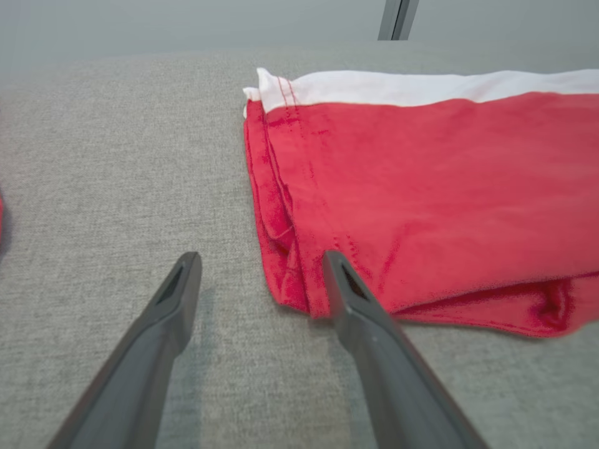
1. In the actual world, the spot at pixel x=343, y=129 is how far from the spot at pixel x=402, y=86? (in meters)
Around 0.06 m, point to point.
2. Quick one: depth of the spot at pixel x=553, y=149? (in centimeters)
Maybe 17 cm.
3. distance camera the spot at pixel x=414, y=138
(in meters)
0.17 m from the camera.
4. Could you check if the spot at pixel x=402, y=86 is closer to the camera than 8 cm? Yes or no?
no
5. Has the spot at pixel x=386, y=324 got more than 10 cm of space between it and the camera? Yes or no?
no
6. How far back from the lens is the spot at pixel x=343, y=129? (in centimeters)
17 cm from the camera.
